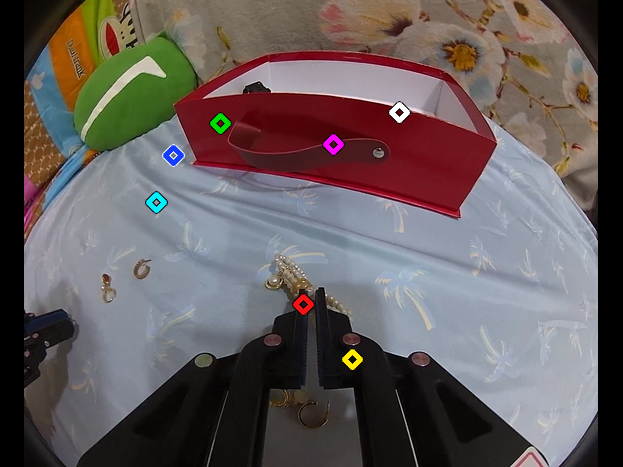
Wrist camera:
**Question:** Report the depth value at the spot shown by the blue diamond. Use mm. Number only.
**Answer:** 272

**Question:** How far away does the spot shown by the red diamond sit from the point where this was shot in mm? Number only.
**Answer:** 105

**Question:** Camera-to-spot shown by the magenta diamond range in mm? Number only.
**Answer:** 164

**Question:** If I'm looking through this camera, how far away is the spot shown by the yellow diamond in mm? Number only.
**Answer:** 71

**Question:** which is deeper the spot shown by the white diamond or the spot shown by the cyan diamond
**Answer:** spot shown by the cyan diamond

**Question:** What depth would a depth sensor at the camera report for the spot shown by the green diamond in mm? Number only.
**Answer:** 190

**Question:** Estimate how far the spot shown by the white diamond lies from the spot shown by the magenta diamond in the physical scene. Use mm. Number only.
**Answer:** 58

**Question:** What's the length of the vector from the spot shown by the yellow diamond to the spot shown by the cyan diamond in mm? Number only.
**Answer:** 249

